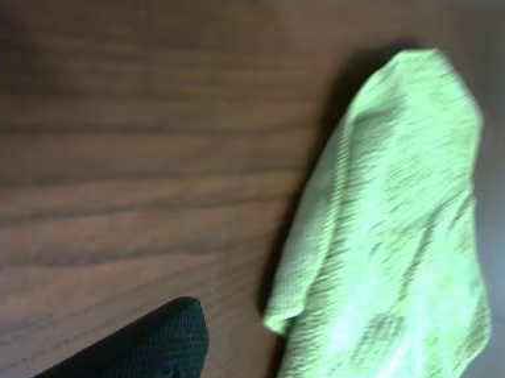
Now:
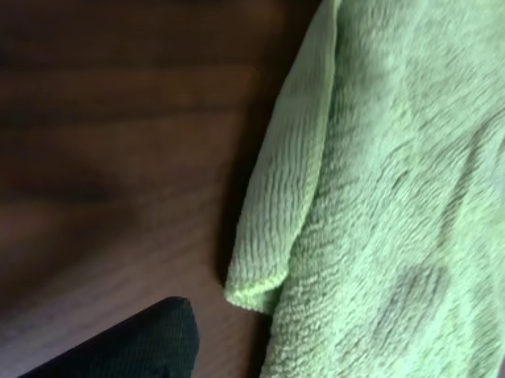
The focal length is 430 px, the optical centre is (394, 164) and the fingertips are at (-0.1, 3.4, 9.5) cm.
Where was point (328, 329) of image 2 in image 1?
[324, 349]
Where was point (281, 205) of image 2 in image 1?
[305, 262]
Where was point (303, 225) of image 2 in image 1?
[317, 276]
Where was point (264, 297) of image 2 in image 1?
[285, 323]
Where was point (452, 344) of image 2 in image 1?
out of view
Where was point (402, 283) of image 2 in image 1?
[372, 325]
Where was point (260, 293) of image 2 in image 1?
[284, 319]
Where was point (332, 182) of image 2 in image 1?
[336, 249]
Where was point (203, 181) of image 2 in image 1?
[258, 244]
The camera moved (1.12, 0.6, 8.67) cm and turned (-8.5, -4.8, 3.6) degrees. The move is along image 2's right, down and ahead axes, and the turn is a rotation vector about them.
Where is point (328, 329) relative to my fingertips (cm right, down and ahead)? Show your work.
Match in image 1: (324, 349)
Lens distortion: small
Corrected for the turn = (324, 349) rotated by (8.5, 4.8, -3.6) degrees = (372, 279)
Disparity in y = 279 - 329 = -50 px
Pixels from centre = 279 - 164 = 115 px
Depth = (focal length * move down - pixels from centre * move ahead) / disparity = (430 * 0.6 - 115 * 8.67) / (-50) = (258 - 997.05) / (-50) = -739.05 / (-50) = 14.8 cm
Right of the camera = (x - centre x) * depth / focal length = (328 - 394) * 14.8 / 430 = -2.3 cm
Down from the camera = (y - centre y) * depth / focal length = (329 - 164) * 14.8 / 430 = 5.7 cm
Offset = (right, down, depth) - fingertips = (-2.3, 5.7, 14.8) - (-0.1, 3.4, 9.5) = (-2.2, 2.3, 5.3) cm
Between the fingers? no
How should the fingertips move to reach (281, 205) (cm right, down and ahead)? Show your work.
Match in image 1: (305, 262)
Lens distortion: small
Corrected for the turn = (305, 262) rotated by (8.5, 4.8, -3.6) degrees = (348, 200)
Disparity in x = 348 - 281 = 67 px
Pixels from centre = 348 - 394 = -46 px
Depth = (focal length * move right - pixels from centre * move ahead) / disparity = (430 * 1.12 - (-46) * 8.67) / 67 = (481.6 - (-398.82)) / 67 = 880.42 / 67 = 13.1 cm
Right of the camera = (x - centre x) * depth / focal length = (281 - 394) * 13.1 / 430 = -3.4 cm
Down from the camera = (y - centre y) * depth / focal length = (205 - 164) * 13.1 / 430 = 1.2 cm
Offset = (right, down, depth) - fingertips = (-3.4, 1.2, 13.1) - (-0.1, 3.4, 9.5) = (-3.3, -2.2, 3.6) cm
Between the fingers? no
